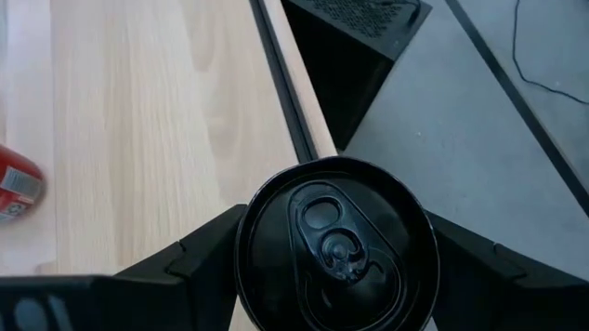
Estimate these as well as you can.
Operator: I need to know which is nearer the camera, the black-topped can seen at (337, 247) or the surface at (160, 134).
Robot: That's the black-topped can seen at (337, 247).
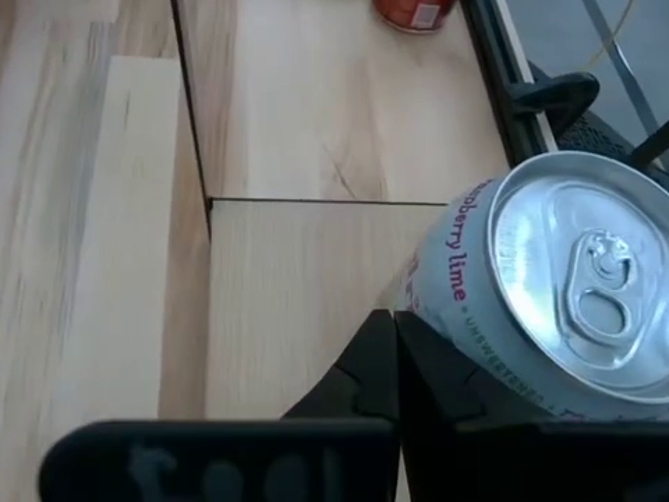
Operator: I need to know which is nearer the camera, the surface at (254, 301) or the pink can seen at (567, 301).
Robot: That's the pink can seen at (567, 301).
